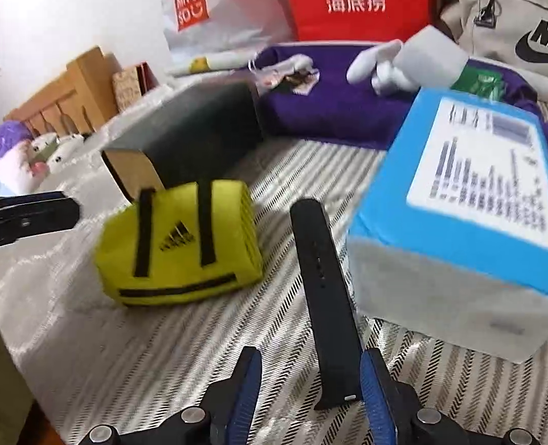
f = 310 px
Input: What distance separates the spot at pixel [206, 419] from the camera (cm)? Roughly is fine. Write numbers in words.
Output: Seven centimetres.
Input: What's the z-distance of the spot at pixel [425, 392] from the camera (cm)? Roughly is fine. Write numbers in words.
Output: Eleven centimetres.
Input: How far from the camera would you say the spot at pixel [201, 217] is (cm)? Roughly is fine. Write numbers in words.
Output: Nineteen centimetres.
